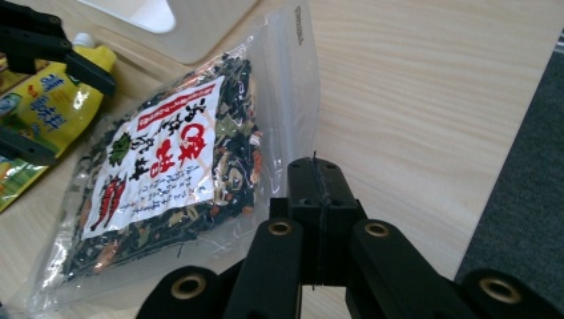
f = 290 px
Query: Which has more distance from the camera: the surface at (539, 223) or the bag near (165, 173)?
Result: surface at (539, 223)
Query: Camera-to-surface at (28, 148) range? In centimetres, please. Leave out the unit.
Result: 19.4
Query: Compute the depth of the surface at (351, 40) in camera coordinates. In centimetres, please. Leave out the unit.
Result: 27.0
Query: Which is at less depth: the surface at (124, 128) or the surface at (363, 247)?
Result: surface at (363, 247)
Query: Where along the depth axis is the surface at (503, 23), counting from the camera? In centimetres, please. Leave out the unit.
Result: 24.3
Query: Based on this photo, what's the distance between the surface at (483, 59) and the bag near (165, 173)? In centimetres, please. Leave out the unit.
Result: 26.0
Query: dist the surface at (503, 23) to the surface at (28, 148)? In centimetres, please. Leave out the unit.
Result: 37.7
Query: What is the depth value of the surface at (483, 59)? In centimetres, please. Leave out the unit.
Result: 23.1
